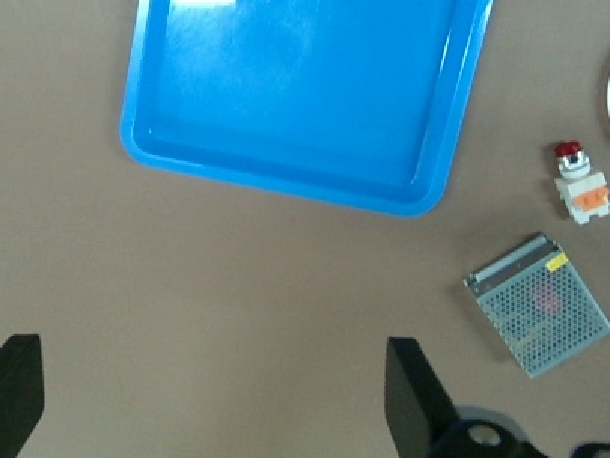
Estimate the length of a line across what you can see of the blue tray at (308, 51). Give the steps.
Real span ≈ 33.1 cm
Edge pixels: (136, 26), (469, 89)
Span in pixels = √((469 − 136)² + (89 − 26)²) = 339 px
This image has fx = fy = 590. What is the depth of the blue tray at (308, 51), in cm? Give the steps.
Distance from the camera = focal length × real span ÷ span in pixels = 590 × 33.1 ÷ 339 = 57.6 cm
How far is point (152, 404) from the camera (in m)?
0.685
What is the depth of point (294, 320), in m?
0.655
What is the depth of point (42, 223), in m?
0.648
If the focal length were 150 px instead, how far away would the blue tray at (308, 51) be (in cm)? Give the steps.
Distance from the camera = focal length × real span ÷ span in pixels = 150 × 33.1 ÷ 339 = 14.6 cm
